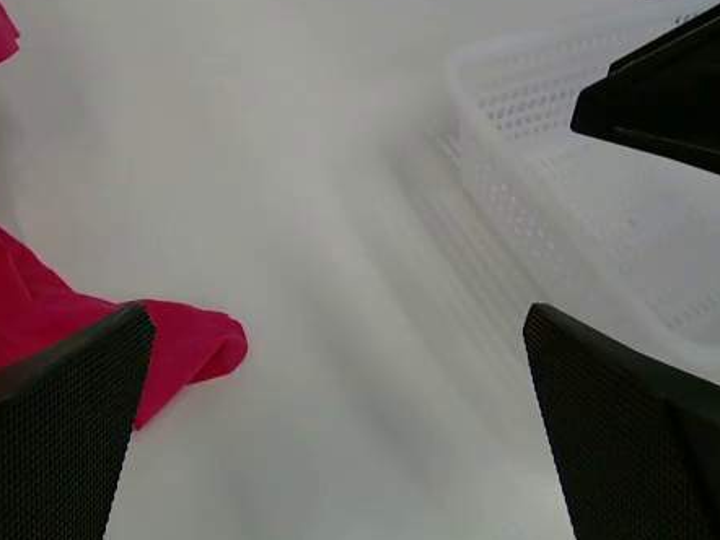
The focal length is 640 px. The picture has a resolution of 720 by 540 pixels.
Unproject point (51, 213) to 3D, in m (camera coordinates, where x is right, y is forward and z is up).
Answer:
(-0.214, 0.433, 0.039)

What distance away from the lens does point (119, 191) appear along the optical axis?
45.2 cm

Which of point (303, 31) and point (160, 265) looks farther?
point (303, 31)

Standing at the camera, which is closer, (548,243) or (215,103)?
(548,243)

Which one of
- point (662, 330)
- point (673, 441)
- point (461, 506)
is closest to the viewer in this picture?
point (673, 441)

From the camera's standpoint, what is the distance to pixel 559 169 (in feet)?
1.72

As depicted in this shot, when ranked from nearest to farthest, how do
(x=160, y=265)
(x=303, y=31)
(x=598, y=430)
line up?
(x=598, y=430) → (x=160, y=265) → (x=303, y=31)

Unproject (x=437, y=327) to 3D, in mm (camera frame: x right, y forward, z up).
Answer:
(52, 429, -38)

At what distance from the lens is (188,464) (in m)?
0.36

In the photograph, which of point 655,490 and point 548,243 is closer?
point 655,490

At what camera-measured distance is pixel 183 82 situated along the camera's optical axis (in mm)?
523

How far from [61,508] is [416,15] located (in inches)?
23.74

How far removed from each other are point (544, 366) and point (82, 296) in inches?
12.66

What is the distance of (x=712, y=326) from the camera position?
0.46 metres

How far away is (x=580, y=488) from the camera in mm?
123

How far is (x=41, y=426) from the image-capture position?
0.10 meters

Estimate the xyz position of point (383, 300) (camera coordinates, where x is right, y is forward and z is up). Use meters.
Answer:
(0.016, 0.435, -0.020)

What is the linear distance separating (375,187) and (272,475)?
9.00 inches

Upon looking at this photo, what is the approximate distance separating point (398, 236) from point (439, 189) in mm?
60

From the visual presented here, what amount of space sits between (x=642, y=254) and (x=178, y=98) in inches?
15.27

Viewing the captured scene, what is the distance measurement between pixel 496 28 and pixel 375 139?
0.21m

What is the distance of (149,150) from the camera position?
477 millimetres

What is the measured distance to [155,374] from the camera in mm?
362
